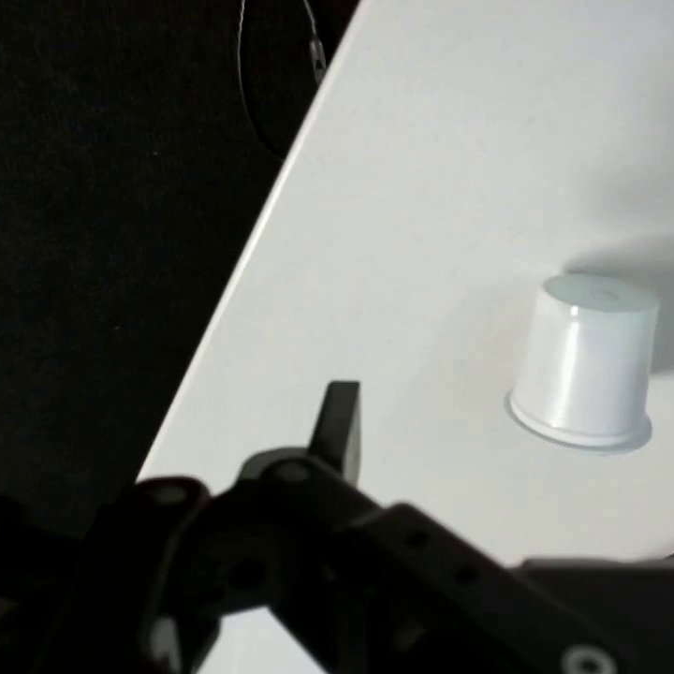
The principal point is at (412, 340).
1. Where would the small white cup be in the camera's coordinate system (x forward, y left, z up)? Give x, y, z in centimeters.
(21.3, -5.1, -1.9)
